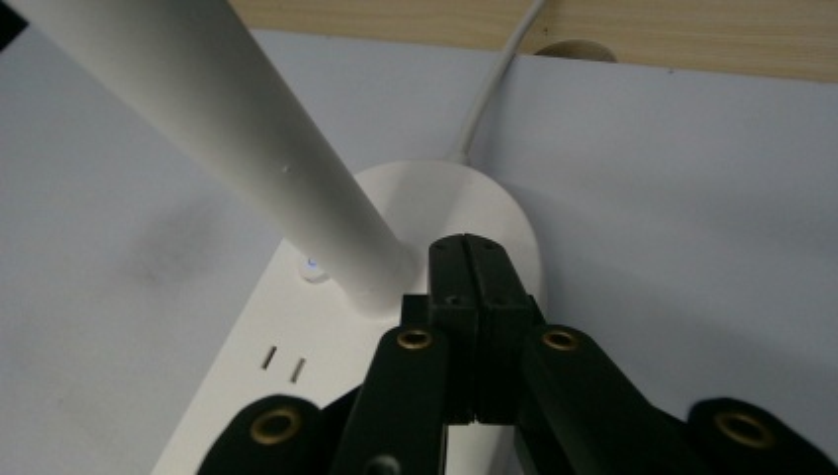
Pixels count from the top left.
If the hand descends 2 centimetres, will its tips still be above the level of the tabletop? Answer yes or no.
Yes
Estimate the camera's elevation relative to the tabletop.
15.1 centimetres
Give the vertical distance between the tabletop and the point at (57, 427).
0.0 centimetres
